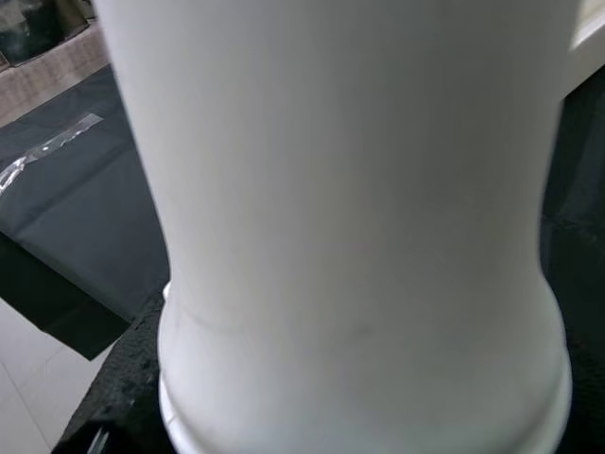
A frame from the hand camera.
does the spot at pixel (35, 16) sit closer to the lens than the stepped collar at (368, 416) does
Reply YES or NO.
NO.
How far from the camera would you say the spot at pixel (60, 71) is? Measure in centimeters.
103.9 cm from the camera.
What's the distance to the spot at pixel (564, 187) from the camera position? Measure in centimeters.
Approximately 18.9 cm.
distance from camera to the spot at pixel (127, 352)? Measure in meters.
It's 0.066 m away.
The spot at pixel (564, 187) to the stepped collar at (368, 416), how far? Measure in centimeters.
~19.0 cm
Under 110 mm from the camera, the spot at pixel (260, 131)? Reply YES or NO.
YES.
